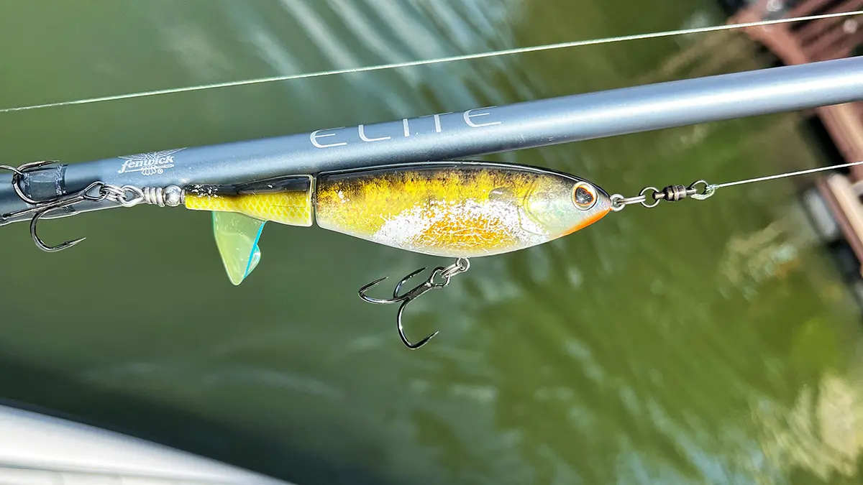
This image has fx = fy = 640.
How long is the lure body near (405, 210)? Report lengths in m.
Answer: Maybe 0.100 meters.
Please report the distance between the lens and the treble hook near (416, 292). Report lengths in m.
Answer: Looks like 0.165 meters.
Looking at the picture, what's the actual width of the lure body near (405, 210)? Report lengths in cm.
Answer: Just about 2.0 centimeters.
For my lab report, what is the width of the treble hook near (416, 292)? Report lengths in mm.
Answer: I'd estimate 17 millimeters.
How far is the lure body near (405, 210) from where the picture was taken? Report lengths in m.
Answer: That's 0.150 meters.
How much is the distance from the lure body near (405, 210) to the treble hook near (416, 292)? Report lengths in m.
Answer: 0.025 meters
